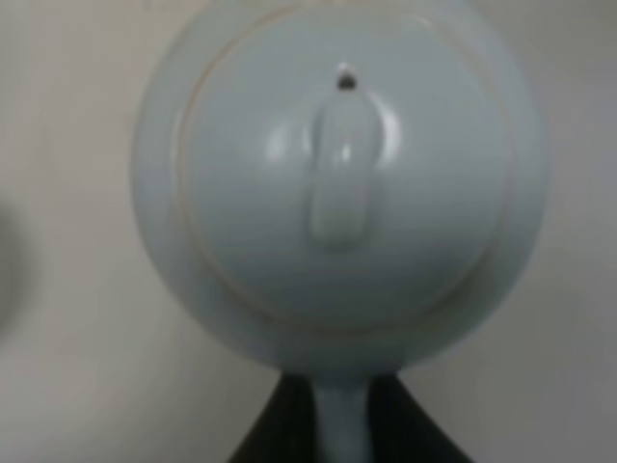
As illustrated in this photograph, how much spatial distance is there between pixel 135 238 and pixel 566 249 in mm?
180

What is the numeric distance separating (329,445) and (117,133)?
0.509 feet

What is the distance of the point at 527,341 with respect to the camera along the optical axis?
0.273 m

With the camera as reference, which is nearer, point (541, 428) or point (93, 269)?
point (93, 269)

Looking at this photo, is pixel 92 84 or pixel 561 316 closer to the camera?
pixel 92 84

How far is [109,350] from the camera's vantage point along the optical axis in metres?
0.219

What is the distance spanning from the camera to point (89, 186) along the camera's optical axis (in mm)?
210

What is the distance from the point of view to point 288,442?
0.088 m

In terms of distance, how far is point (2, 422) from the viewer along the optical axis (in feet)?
0.644

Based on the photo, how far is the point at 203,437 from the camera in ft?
0.810

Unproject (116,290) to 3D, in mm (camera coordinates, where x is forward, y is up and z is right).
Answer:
(219, -22, -72)

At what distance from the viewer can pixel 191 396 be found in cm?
24.2

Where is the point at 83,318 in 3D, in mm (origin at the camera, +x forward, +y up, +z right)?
(212, -31, -81)

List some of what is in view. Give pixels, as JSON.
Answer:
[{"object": "teapot", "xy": [337, 184]}]

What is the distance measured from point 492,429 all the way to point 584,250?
100 millimetres

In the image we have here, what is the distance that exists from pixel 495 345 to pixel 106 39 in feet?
0.710

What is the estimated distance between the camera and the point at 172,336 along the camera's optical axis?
23.5cm
